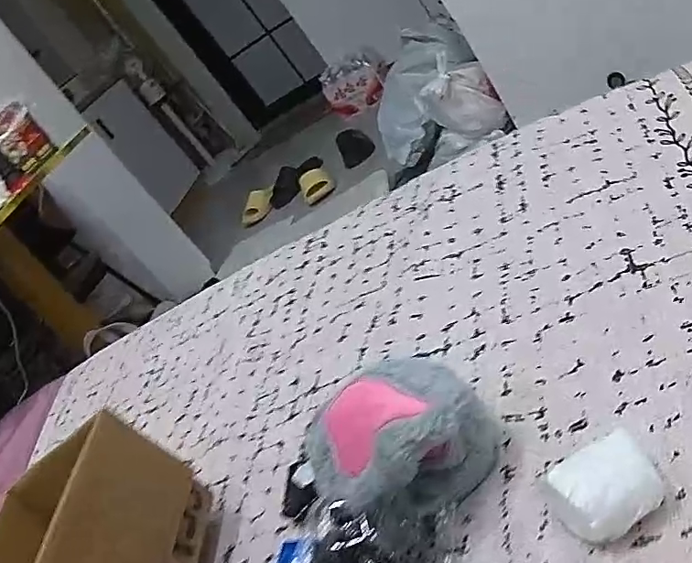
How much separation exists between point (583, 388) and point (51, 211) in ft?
5.518

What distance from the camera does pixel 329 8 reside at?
2604 millimetres

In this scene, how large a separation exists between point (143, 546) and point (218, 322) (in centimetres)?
36.6

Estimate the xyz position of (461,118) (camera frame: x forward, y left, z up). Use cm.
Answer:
(157.4, -26.2, 39.1)

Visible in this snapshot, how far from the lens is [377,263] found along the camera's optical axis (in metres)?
0.565

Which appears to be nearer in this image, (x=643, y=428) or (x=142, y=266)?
(x=643, y=428)

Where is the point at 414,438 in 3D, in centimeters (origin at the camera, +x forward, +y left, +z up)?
(28.5, -2.9, -6.7)

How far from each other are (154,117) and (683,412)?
10.532ft

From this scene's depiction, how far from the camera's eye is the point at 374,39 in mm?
2653

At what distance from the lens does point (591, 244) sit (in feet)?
1.332

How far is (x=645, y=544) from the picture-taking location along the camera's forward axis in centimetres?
23.3

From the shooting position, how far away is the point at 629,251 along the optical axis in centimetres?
37.9

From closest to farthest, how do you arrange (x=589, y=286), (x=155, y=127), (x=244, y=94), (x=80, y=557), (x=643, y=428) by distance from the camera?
(x=643, y=428), (x=80, y=557), (x=589, y=286), (x=155, y=127), (x=244, y=94)

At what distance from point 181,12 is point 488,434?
336.8 cm

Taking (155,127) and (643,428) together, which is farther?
(155,127)

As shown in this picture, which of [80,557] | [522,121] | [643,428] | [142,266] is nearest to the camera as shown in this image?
[643,428]

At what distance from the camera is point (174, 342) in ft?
2.401

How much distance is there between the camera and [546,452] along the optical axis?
0.307 m

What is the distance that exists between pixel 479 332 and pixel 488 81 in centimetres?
126.0

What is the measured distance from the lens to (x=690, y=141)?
1.391 ft

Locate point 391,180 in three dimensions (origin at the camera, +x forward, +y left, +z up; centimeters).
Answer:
(191.2, -12.2, 28.5)

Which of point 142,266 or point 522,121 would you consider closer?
point 522,121

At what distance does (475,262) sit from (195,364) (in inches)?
12.42
